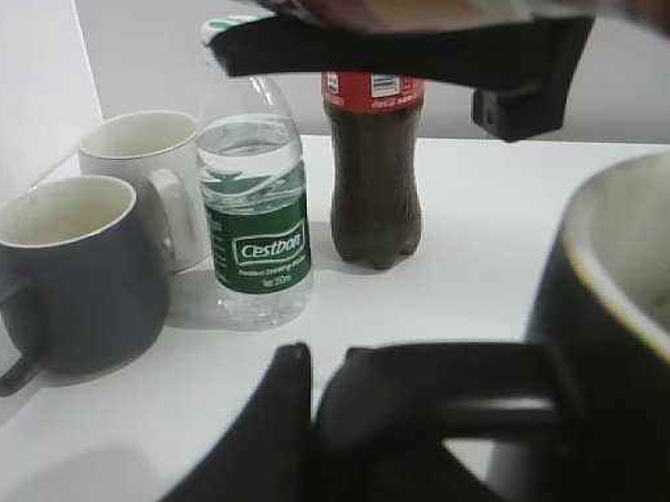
the spot at pixel (400, 176) farther than the dark grey mug at (70, 281) by: 8.4 centimeters
the spot at pixel (353, 220) farther than the spot at pixel (55, 281) by: 9.4 centimeters
the cola bottle at (374, 168) farther than the spot at pixel (329, 58) by: 24.1 centimeters
